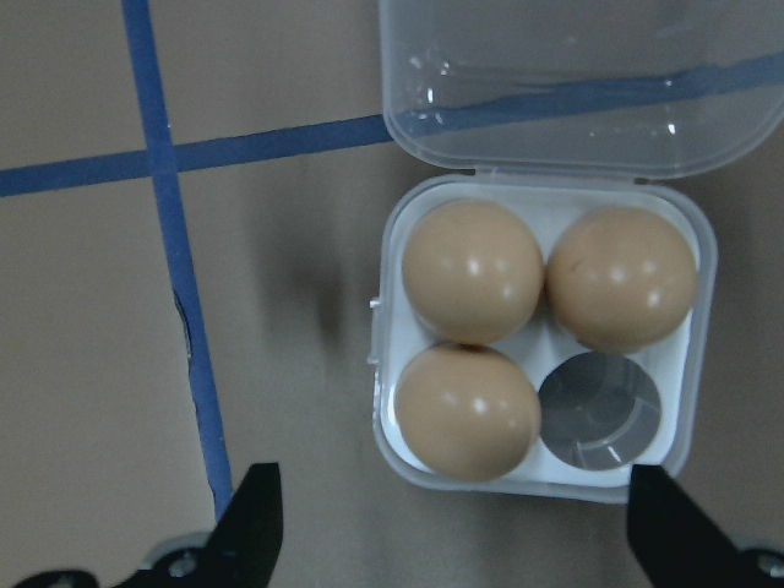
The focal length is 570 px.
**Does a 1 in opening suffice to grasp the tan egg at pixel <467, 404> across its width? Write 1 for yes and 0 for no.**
0

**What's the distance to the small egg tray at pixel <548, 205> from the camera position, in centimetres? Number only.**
17.5

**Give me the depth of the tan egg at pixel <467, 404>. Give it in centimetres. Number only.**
16.3

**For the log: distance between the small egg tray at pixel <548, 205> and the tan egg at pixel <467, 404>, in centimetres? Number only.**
6.6

